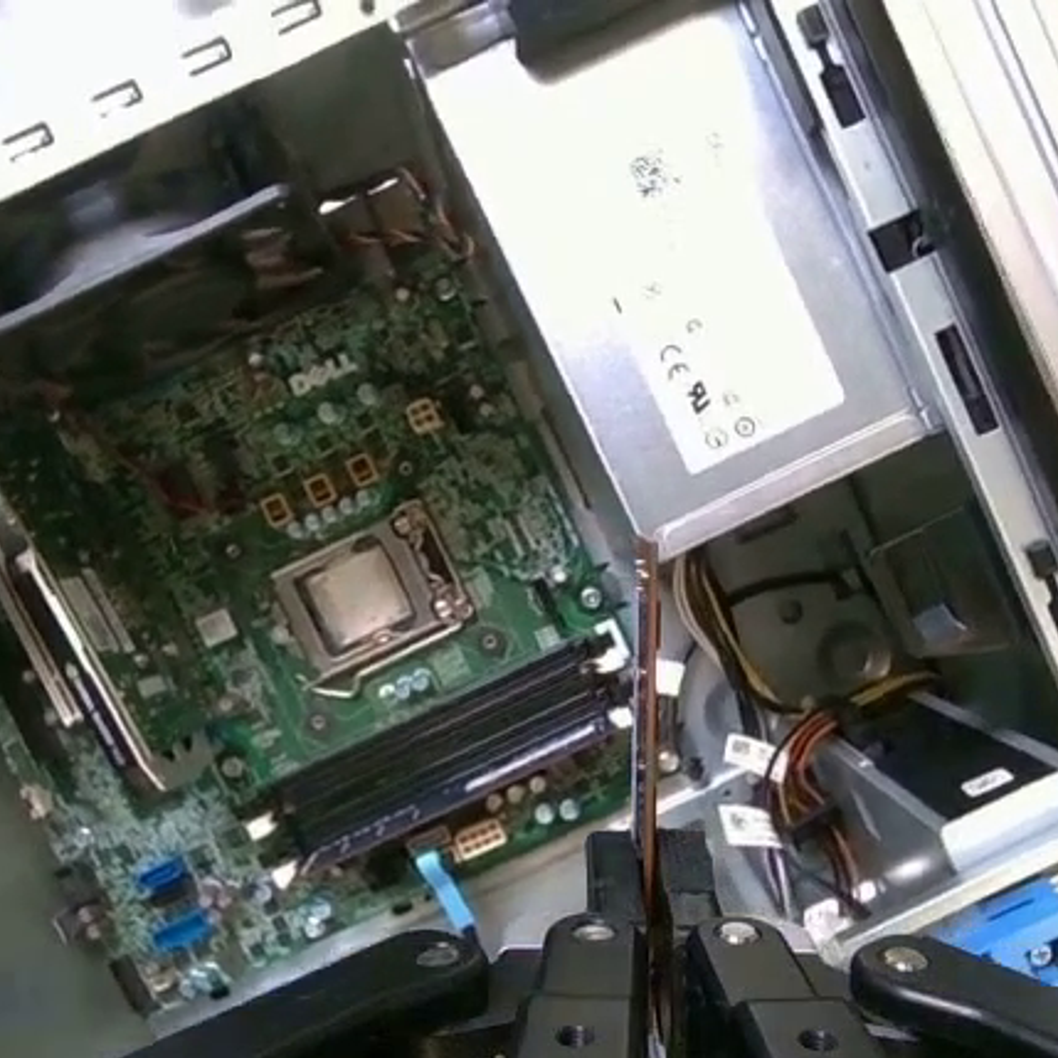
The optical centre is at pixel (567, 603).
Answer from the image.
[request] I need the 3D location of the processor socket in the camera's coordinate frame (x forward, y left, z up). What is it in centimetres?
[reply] 38.0, 7.6, 0.2
